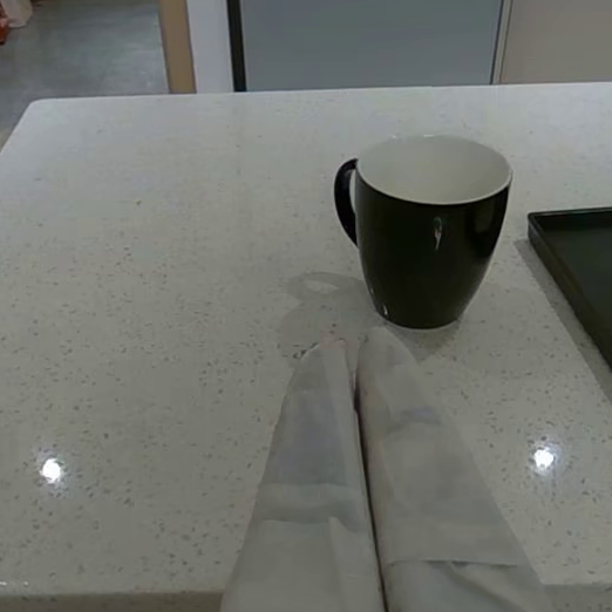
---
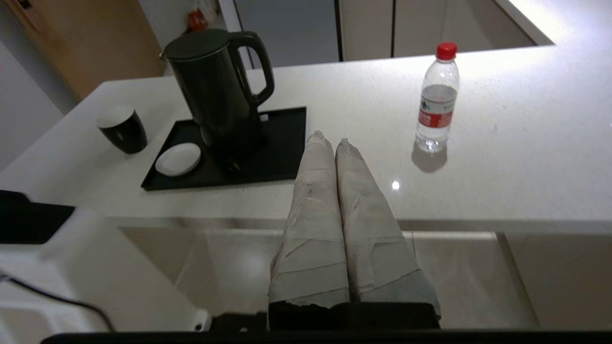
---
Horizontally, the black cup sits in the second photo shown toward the left.
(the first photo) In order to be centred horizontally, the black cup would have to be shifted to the left.
